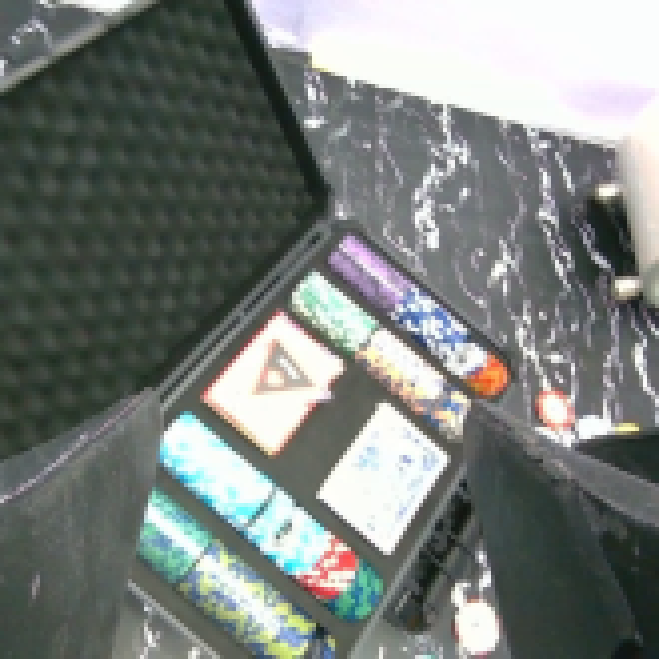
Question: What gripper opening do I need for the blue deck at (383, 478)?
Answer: 68 mm

